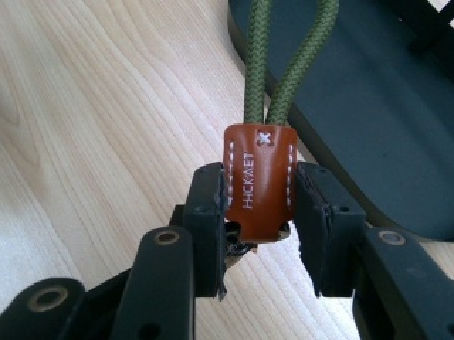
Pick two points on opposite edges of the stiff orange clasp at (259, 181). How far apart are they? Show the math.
Real size ≈ 3.7 cm
Endpoints: (259, 125), (259, 241)
Apparent size = 241 − 125 = 116 px
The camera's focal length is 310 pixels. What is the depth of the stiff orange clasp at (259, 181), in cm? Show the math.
Distance from the camera = focal length × real size ÷ apparent size = 310 × 3.7 ÷ 116 = 9.9 cm
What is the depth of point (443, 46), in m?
0.26
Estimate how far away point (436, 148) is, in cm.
25.4
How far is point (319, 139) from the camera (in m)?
0.23
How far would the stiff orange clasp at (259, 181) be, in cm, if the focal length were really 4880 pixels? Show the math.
Distance from the camera = focal length × real size ÷ apparent size = 4880 × 3.7 ÷ 116 = 155.7 cm
